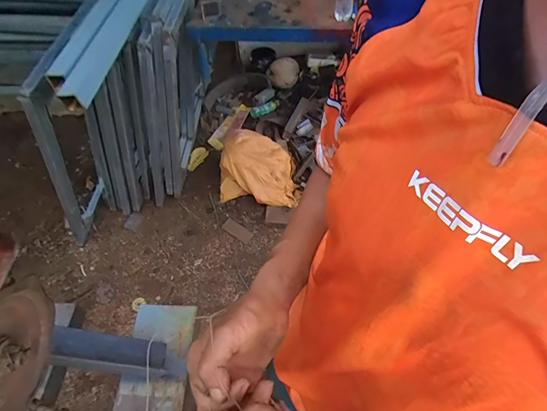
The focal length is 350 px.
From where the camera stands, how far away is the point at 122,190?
5.420 feet

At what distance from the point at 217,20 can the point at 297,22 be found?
32.6 centimetres

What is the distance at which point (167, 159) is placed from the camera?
168.1 centimetres

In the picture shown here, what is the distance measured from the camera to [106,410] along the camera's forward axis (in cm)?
126.8

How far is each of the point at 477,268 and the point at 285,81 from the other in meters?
2.18

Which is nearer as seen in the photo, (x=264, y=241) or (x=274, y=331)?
(x=274, y=331)

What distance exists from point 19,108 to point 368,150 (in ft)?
8.92

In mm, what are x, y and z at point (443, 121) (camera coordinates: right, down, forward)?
(86, -42, 177)

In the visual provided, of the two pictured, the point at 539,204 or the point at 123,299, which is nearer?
the point at 539,204

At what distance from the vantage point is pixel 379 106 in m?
0.24

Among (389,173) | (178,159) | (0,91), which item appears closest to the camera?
(389,173)

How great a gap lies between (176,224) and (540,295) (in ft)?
5.41

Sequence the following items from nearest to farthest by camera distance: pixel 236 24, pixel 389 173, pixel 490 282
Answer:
pixel 490 282, pixel 389 173, pixel 236 24

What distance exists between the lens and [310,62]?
89.81 inches

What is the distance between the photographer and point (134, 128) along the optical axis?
1.45m

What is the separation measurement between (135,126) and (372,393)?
1.40m

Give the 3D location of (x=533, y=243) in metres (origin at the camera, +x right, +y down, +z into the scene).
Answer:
(0.113, 0.016, 0.153)

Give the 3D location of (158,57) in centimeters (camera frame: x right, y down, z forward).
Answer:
(-38.2, -49.2, 116.6)

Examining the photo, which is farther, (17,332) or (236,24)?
(236,24)

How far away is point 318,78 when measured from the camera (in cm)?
229.2

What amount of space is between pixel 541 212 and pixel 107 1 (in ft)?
4.71

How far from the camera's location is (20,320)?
0.29m

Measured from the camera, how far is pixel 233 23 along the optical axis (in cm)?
138.2
